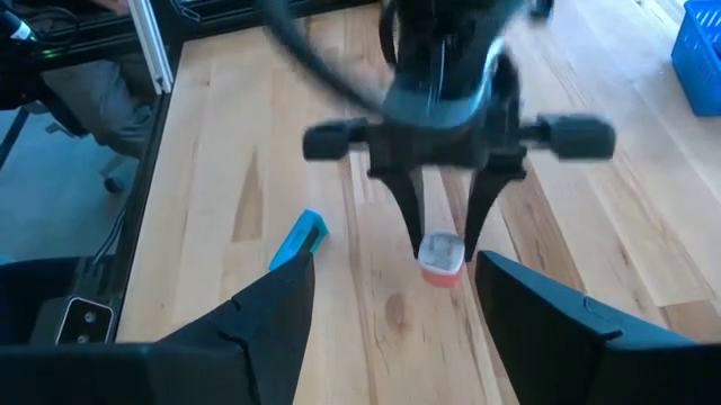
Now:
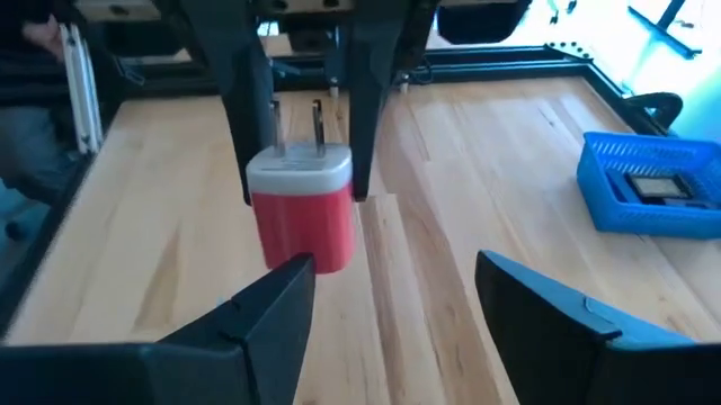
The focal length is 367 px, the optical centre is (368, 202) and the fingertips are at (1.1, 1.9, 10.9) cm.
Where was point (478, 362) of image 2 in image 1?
[559, 254]
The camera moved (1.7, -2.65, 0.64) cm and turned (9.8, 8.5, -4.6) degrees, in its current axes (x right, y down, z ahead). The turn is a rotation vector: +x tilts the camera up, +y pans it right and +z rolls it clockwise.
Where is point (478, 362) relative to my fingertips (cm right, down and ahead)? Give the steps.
Match in image 1: (559, 254)
Lens distortion: small
With the camera's turn undone = (559, 254) rotated by (-9.8, -8.5, 4.6) degrees = (494, 328)
Disparity in y = 328 - 362 = -34 px
Pixels from centre = 328 - 202 = 126 px
Depth = (focal length * move down - pixels from centre * move ahead) / disparity = (367 * (-2.65) - 126 * 0.64) / (-34) = (-972.55 - 80.64) / (-34) = -1053.19 / (-34) = 31.0 cm
Right of the camera = (x - centre x) * depth / focal length = (478 - 368) * 31.0 / 367 = 9.3 cm
Down from the camera = (y - centre y) * depth / focal length = (362 - 202) * 31.0 / 367 = 13.5 cm
Offset = (right, down, depth) - fingertips = (9.3, 13.5, 31.0) - (1.1, 1.9, 10.9) = (8.2, 11.6, 20.1) cm
Would the fingertips close on that exact spot? no
